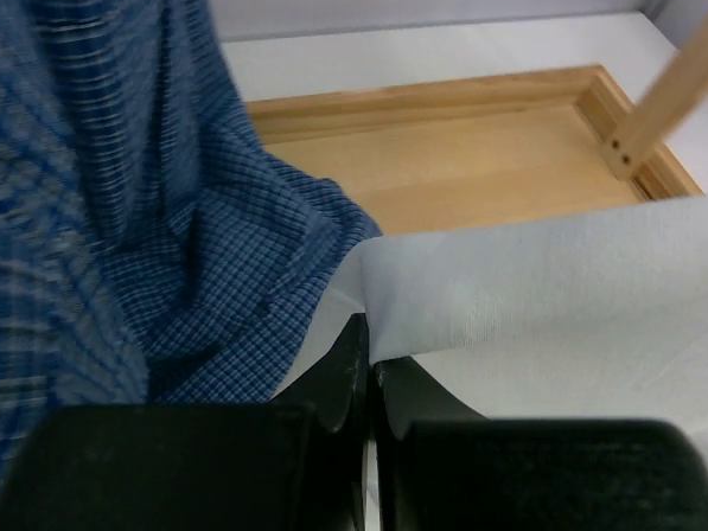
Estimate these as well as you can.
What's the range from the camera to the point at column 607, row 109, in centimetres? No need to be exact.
53 cm
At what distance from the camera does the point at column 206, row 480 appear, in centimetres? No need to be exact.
3 cm
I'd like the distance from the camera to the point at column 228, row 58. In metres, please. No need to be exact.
0.57 m
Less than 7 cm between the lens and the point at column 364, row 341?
no
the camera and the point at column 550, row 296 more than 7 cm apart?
yes
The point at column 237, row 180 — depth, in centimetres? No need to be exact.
38 cm
